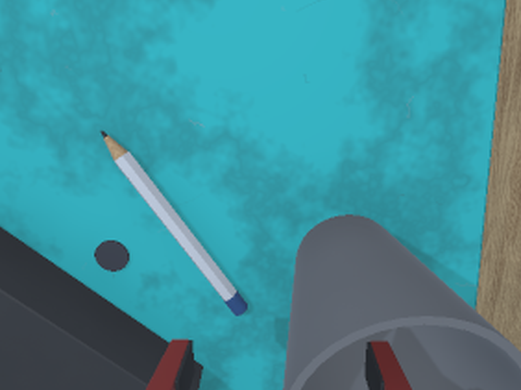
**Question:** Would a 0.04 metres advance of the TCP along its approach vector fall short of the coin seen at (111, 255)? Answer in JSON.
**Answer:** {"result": true}

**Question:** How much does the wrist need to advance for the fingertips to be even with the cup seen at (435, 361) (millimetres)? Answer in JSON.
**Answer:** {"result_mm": 15}

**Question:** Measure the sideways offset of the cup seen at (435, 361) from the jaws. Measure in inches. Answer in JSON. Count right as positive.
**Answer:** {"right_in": 2.8}

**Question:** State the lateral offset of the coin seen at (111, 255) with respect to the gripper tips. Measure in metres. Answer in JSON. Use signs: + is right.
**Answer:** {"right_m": -0.096}

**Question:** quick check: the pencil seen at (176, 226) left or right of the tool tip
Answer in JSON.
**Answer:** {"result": "left"}

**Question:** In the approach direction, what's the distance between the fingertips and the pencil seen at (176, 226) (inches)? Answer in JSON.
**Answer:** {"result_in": 2.5}

